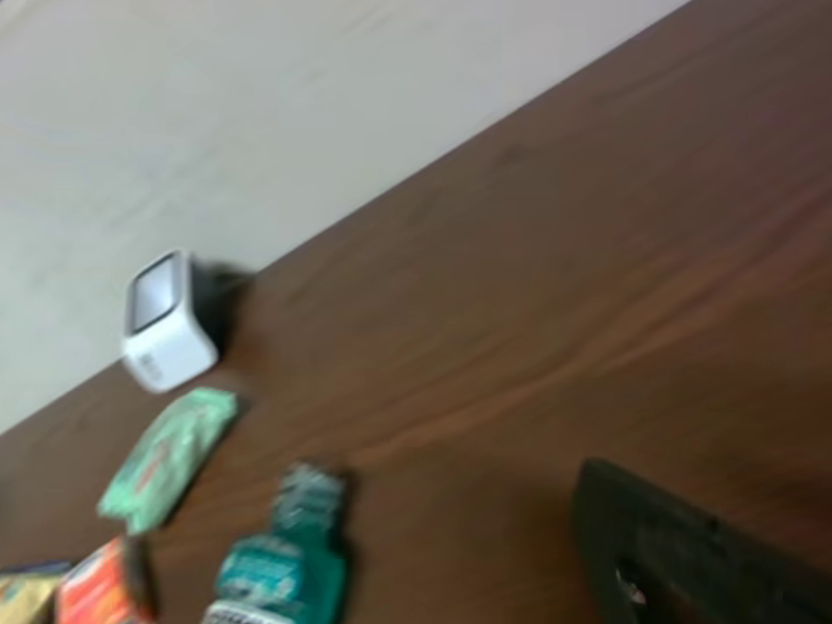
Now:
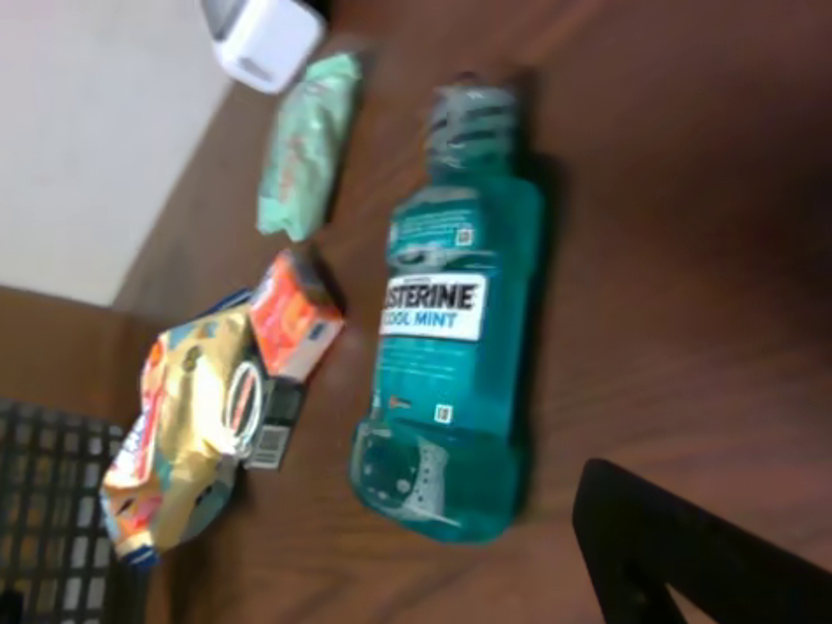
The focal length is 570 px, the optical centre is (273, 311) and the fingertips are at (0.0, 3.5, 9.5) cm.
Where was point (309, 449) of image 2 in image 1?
out of view
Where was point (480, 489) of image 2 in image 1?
out of view
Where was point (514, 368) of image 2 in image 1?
out of view
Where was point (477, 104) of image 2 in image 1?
[317, 486]
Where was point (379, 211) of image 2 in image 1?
[216, 533]
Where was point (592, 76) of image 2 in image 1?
[393, 495]
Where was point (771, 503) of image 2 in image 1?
out of view
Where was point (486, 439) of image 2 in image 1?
out of view
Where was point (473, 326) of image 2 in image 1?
out of view
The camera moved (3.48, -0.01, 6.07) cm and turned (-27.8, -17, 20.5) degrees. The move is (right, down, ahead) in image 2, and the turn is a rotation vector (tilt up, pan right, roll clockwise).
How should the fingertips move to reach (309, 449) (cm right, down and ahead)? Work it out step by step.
Same point in image 1: out of view, so can't triangulate
Depth by eye ≈ 33.0 cm
Right of the camera = (x - centre x) × depth / focal length = (309 - 273) × 33.0 / 570 = 2.1 cm
Down from the camera = (y - centre y) × depth / focal length = (449 - 311) × 33.0 / 570 = 8.0 cm
From the fingertips = (right, down, depth) - fingertips = (2.1, 8.0, 33.0) - (0.0, 3.5, 9.5) = (2.1, 4.5, 23.5) cm
Between the fingers? no
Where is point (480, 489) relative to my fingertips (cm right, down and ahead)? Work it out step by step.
Same point in image 1: out of view, so can't triangulate
Depth by eye ≈ 19.4 cm
Right of the camera = (x - centre x) × depth / focal length = (480 - 273) × 19.4 / 570 = 7.0 cm
Down from the camera = (y - centre y) × depth / focal length = (489 - 311) × 19.4 / 570 = 6.1 cm
From the fingertips = (right, down, depth) - fingertips = (7.0, 6.1, 19.4) - (0.0, 3.5, 9.5) = (7.0, 2.6, 9.9) cm
Between the fingers? no
